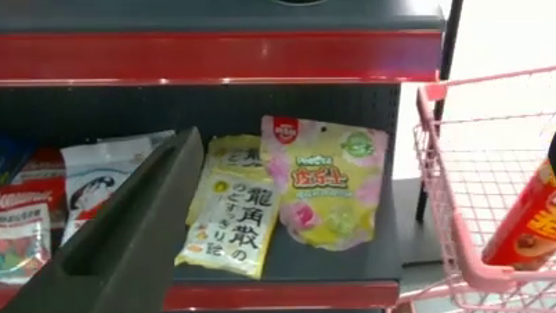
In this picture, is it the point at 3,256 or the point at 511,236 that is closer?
the point at 511,236

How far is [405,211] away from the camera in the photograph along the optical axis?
1290 millimetres

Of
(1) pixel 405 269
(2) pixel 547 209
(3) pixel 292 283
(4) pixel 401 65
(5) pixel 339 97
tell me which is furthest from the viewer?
(1) pixel 405 269

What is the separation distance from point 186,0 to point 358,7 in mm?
143

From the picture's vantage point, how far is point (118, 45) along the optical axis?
1.226ft

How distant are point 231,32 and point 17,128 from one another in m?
0.690

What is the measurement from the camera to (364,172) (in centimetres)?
58.7

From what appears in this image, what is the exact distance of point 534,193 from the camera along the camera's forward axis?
1.417ft

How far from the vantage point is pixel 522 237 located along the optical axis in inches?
18.11

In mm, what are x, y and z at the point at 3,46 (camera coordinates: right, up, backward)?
(-210, 85, -388)

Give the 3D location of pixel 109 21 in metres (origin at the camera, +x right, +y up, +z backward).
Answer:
(-0.129, 0.106, -0.379)

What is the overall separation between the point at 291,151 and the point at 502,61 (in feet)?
5.302

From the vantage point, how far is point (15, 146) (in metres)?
0.883

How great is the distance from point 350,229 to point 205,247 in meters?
0.214

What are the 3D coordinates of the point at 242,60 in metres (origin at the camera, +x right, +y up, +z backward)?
(-0.026, 0.076, -0.367)

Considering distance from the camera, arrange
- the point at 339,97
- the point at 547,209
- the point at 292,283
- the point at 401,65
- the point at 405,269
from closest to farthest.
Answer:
the point at 401,65, the point at 547,209, the point at 292,283, the point at 339,97, the point at 405,269

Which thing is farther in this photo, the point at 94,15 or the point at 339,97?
the point at 339,97

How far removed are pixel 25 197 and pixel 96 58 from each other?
487 millimetres

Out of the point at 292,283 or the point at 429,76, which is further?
the point at 292,283

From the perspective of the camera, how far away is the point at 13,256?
0.733 meters

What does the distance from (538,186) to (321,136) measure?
270 mm

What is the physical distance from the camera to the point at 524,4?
212.1cm

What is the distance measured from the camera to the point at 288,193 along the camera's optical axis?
0.646 m
